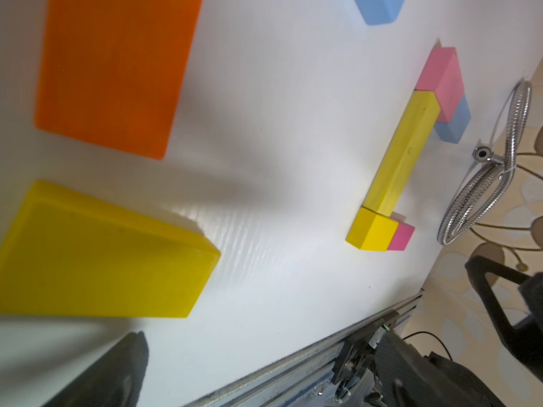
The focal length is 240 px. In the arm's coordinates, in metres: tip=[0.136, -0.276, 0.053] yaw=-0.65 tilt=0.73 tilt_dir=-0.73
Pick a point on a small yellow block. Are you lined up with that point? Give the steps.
Small yellow block: pixel (371, 232)
Spot straight below the gripper: (211, 285)
Offset right in the picture ≈ 0.132 m
Offset up in the picture ≈ -0.019 m (measured in the arm's xy plane; from this camera angle, the point appears above the landing spot)
Picture right, in the arm's axes = (cos(yaw), sin(yaw)) = (cos(-0.65), sin(-0.65)) = (0.796, -0.605)
Picture up, in the arm's axes = (-sin(yaw), cos(yaw)) = (0.605, 0.796)
Move = offset right * picture right + offset up * picture up = 0.132 * (0.796, -0.605) + (-0.019) * (0.605, 0.796) = (0.094, -0.095) m
Target = tip + move = (0.136, -0.276) + (0.094, -0.095) = (0.230, -0.371) m
Distance to move = sqrt(0.094^2 + (-0.095)^2) = 0.134 m
Lined up (within 0.02 m)? 0.134 >= 0.02, so no
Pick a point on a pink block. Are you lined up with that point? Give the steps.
Pink block: pixel (405, 231)
Spot straight below the gripper: (211, 285)
Offset right in the picture ≈ 0.206 m
Offset up in the picture ≈ -0.049 m (measured in the arm's xy plane; from this camera angle, the point appears above the landing spot)
Picture right, in the arm's axes = (cos(yaw), sin(yaw)) = (cos(-0.65), sin(-0.65)) = (0.796, -0.605)
Picture up, in the arm's axes = (-sin(yaw), cos(yaw)) = (0.605, 0.796)
Move = offset right * picture right + offset up * picture up = 0.206 * (0.796, -0.605) + (-0.049) * (0.605, 0.796) = (0.134, -0.164) m
Target = tip + move = (0.136, -0.276) + (0.134, -0.164) = (0.270, -0.440) m
Distance to move = sqrt(0.134^2 + (-0.164)^2) = 0.212 m
Lined up (within 0.02 m)? 0.212 >= 0.02, so no
